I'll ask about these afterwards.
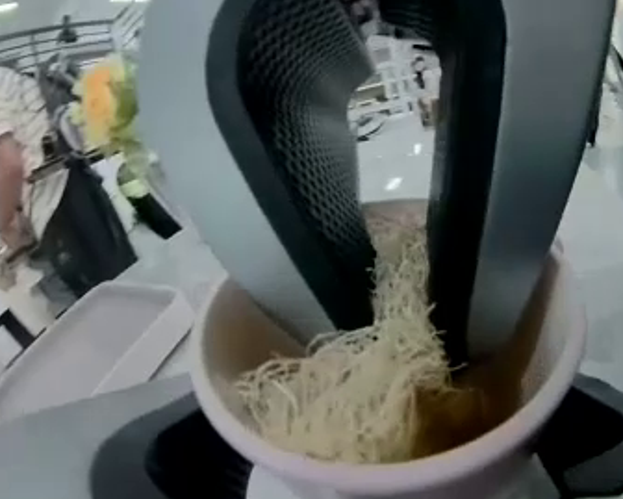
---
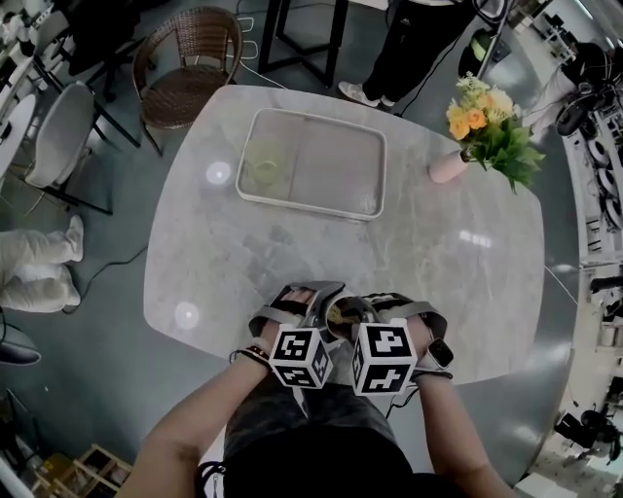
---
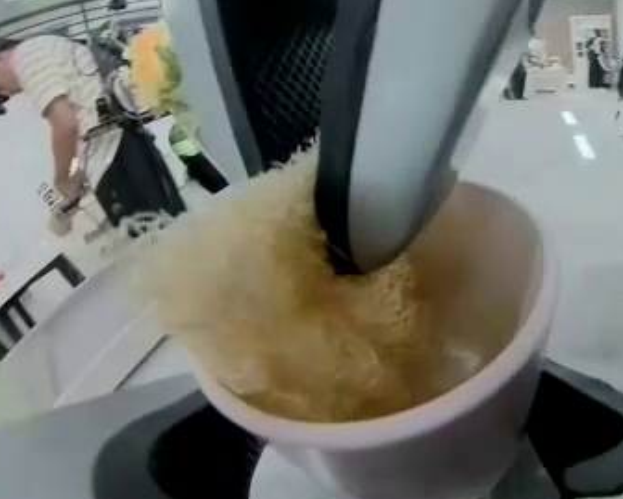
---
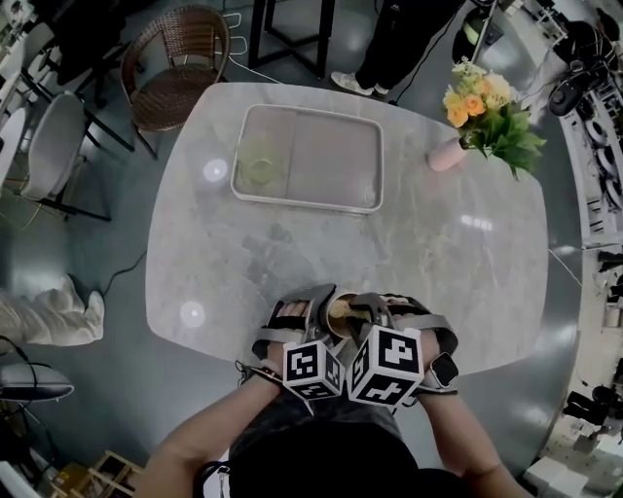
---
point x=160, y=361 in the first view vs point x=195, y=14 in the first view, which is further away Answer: point x=160, y=361 in the first view
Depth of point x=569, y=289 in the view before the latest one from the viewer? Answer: about 110 millimetres
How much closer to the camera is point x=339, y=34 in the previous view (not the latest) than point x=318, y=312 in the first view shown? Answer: 26 millimetres
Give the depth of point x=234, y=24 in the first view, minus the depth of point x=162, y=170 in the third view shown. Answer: -987 millimetres
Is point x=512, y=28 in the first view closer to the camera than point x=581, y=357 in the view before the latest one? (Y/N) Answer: Y
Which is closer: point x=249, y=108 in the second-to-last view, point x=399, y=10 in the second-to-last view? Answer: point x=399, y=10 in the second-to-last view
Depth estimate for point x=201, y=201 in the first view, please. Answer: about 67 millimetres
